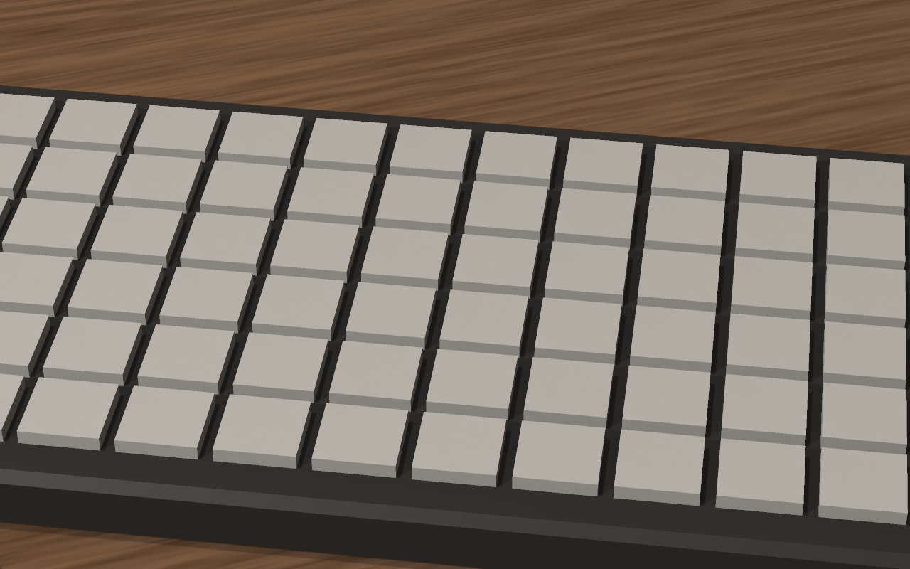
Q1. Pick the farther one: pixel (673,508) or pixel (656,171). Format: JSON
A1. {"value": "pixel (656,171)"}

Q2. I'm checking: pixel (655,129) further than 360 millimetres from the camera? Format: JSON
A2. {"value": true}

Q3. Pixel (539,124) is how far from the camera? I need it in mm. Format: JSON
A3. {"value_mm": 587}

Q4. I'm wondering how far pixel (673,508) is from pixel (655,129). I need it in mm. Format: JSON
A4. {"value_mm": 144}

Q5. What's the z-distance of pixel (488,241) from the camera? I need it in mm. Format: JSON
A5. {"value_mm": 524}

